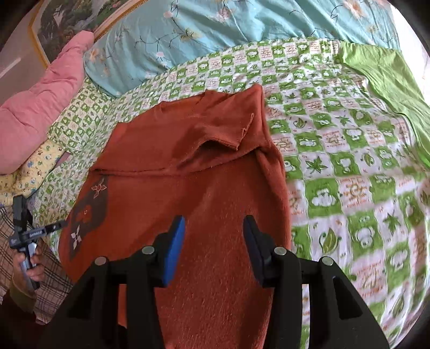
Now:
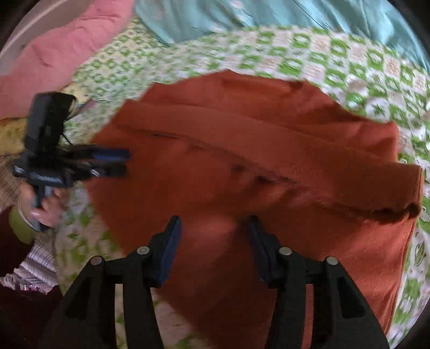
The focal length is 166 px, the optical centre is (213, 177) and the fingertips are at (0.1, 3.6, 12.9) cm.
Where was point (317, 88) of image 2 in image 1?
[214, 91]
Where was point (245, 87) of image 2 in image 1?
[175, 107]
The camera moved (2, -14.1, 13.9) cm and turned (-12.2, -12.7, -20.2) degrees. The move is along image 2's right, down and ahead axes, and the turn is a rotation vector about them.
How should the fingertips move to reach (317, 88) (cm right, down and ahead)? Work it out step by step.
Match in image 1: (214, 91)
Lens distortion: too large to triangulate
Depth by eye: about 17.6 cm
Right of the camera: about 14.7 cm
Down from the camera: about -12.5 cm
Offset = (right, down, depth) - fingertips = (14.7, -12.5, 17.6) - (0.1, 3.6, 12.9) = (14.6, -16.1, 4.7) cm
Between the fingers? no
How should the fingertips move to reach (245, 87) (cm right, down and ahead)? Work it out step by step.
Match in image 1: (175, 107)
Lens distortion: noticeable, but triangulation still works here
Without the rotation = (175, 107) rotated by (12.2, 12.7, 20.2) degrees = (246, 58)
Parallax in y = 58 - 87 = -29 px
Pixels from centre = 58 - 177 = -119 px
Depth = (focal length * move down - pixels from centre * move ahead) / parallax = (166 * (-14.1) - (-119) * 13.9) / (-29) = (-2340.6 - (-1654.1)) / (-29) = -686.5 / (-29) = 23.7 cm
Right of the camera: about 5.2 cm
Down from the camera: about -14.6 cm
Offset = (right, down, depth) - fingertips = (5.2, -14.6, 23.7) - (0.1, 3.6, 12.9) = (5.1, -18.2, 10.8) cm
Between the fingers? no
